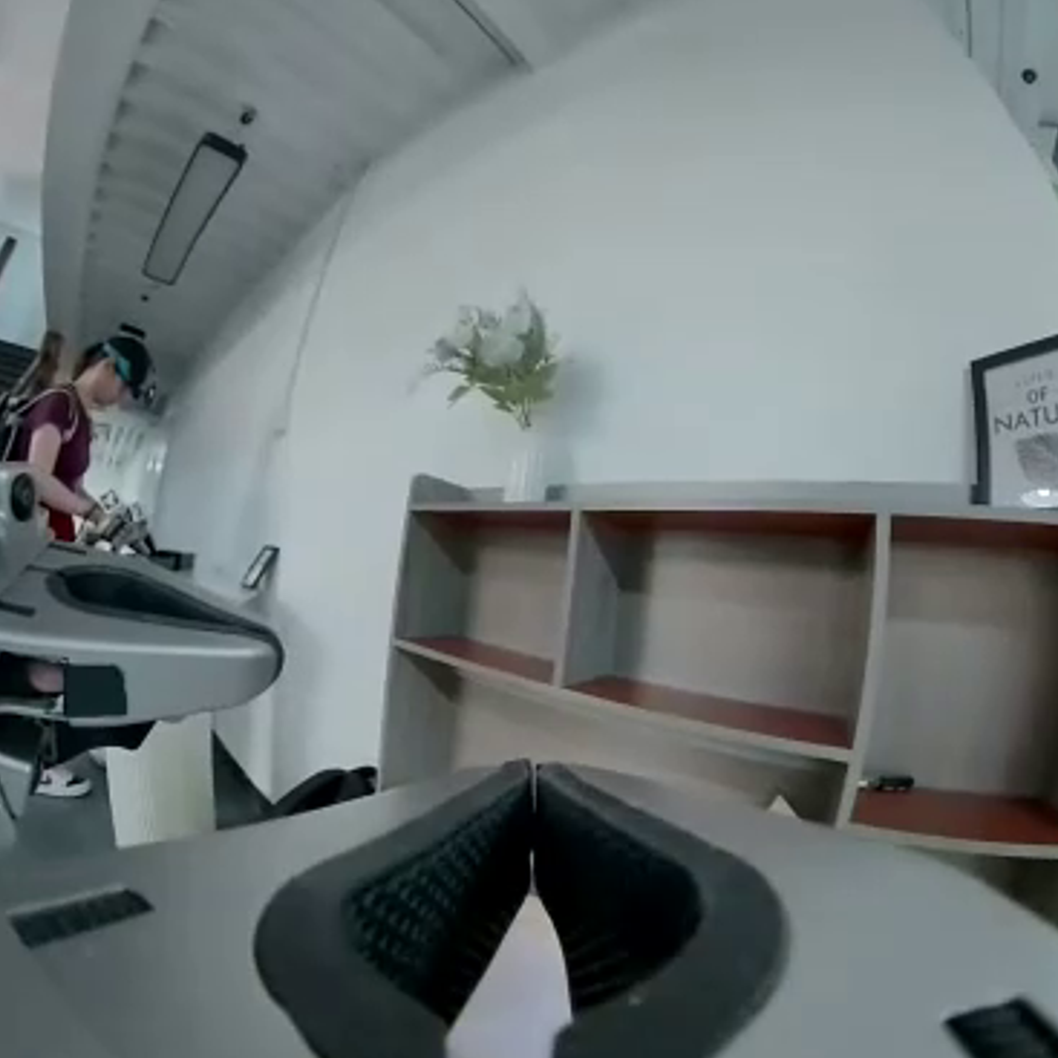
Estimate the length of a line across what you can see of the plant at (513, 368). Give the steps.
Actual size: about 18.2 cm
Opposite edges: (456, 321), (549, 398)
Apparent size = sqrt((549 - 456)^2 + (398 - 321)^2) = 121 px
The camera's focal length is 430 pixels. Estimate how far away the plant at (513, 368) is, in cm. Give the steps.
Distance = focal length * actual size / apparent size = 430 * 18.2 / 121 = 64.7 cm
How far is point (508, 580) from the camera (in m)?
0.729
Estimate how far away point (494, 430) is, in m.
0.811
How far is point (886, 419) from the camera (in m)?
0.443
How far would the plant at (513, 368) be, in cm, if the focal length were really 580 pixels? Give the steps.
Distance = focal length * actual size / apparent size = 580 * 18.2 / 121 = 87.2 cm
